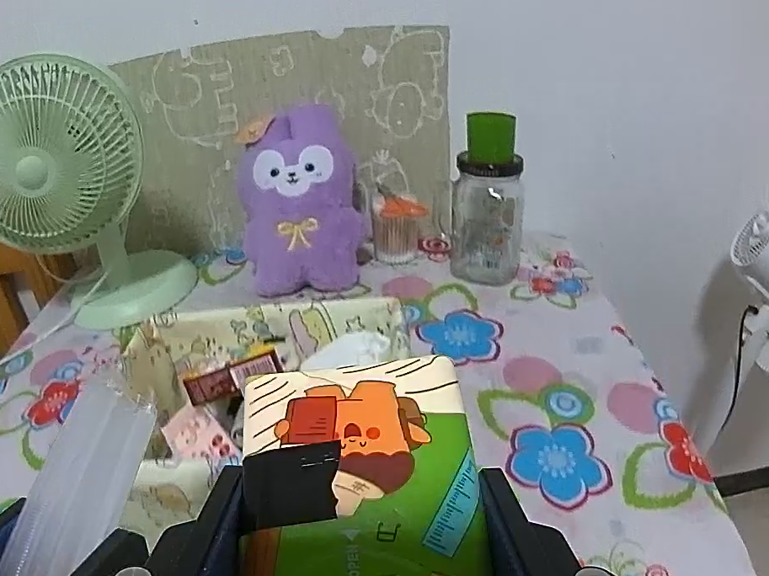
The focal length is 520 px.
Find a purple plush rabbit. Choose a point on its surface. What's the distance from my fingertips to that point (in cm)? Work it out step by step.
Where the fingertips would meet: pixel (367, 491), depth ≈ 12.9 cm
Purple plush rabbit: pixel (303, 226), depth ≈ 55.0 cm
Forward = object depth − fingertip depth = 55.0 − 12.9 = 42.1 cm
Right of the fingertips ≈ -6.6 cm
Down from the fingertips ≈ -16.9 cm
Total distance = √(forward² + right² + down²) = √(42.1² + (-6.6)² + (-16.9)²) = 45.8 cm
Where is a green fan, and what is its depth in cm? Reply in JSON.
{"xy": [45, 146], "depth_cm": 39.2}
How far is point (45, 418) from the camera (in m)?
0.436
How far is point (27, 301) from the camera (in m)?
0.743
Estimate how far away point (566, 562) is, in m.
0.081
